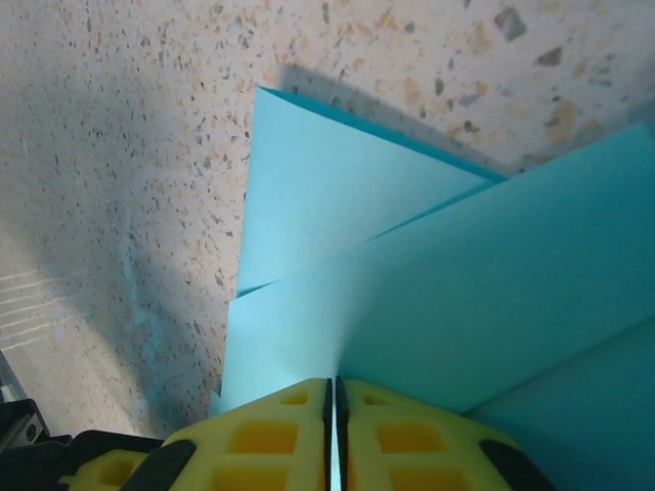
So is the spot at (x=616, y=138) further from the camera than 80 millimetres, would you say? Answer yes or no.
No
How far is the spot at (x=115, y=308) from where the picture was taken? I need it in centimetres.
Approximately 19.2 centimetres.
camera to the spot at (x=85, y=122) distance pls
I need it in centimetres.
Close to 16.9 centimetres.
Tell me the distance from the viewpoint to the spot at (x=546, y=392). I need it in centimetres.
Roughly 6.2 centimetres.
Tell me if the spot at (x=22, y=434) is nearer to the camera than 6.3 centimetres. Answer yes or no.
No
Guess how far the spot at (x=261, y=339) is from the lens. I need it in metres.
I'd say 0.110 metres.
